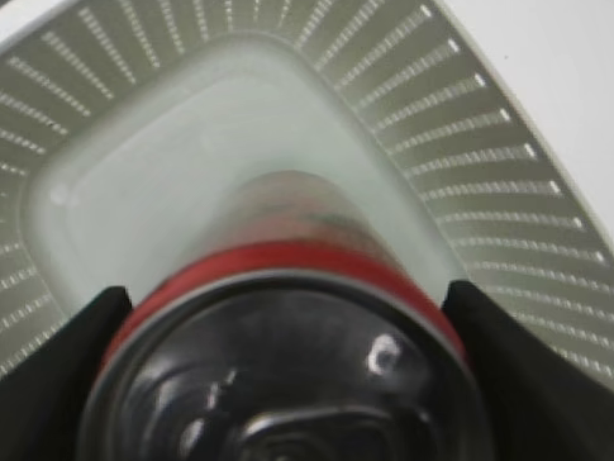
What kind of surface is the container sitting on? a plain white surface
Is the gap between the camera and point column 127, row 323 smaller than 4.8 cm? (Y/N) N
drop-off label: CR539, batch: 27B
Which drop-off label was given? CR539
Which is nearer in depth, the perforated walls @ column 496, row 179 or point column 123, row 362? point column 123, row 362
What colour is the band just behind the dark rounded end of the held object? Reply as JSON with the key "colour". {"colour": "red"}
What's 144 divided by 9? 16
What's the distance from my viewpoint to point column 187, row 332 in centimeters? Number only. 8.2
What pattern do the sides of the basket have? rows of small slots
